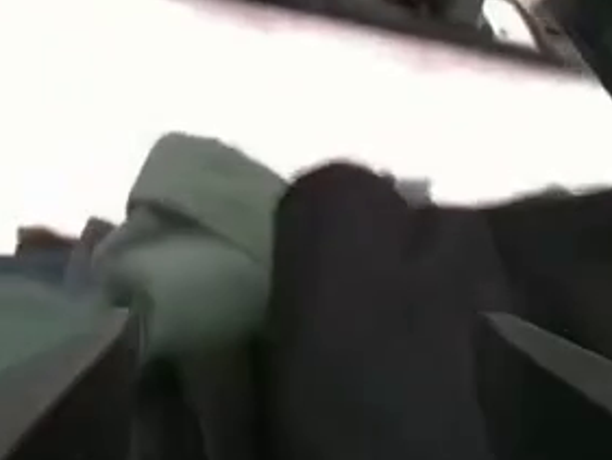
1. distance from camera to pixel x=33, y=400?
7.1 cm
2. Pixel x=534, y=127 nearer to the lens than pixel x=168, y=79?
no
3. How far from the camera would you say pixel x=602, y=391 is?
8.1 cm
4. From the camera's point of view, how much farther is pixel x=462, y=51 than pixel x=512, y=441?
56.3 cm
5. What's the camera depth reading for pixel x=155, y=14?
55.3 cm
